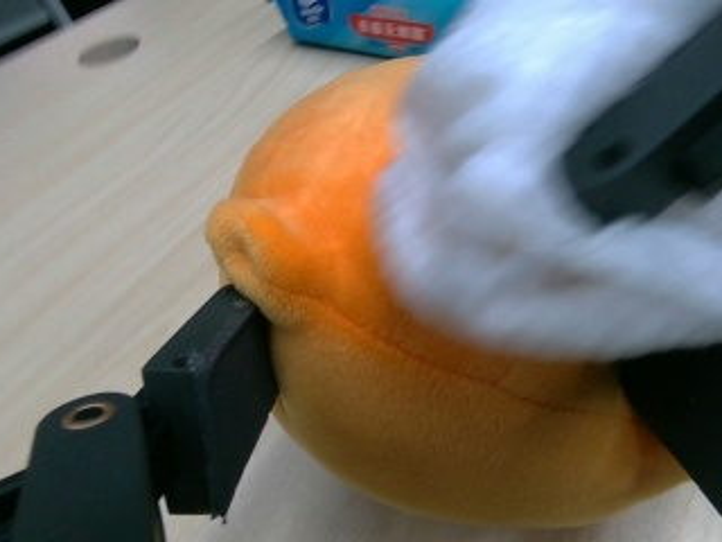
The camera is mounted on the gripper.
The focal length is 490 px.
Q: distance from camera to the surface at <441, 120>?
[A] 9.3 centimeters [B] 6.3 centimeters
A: [B] 6.3 centimeters
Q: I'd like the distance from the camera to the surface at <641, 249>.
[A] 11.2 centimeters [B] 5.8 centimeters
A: [B] 5.8 centimeters
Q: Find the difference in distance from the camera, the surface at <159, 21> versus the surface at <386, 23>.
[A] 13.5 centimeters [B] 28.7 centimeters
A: [A] 13.5 centimeters
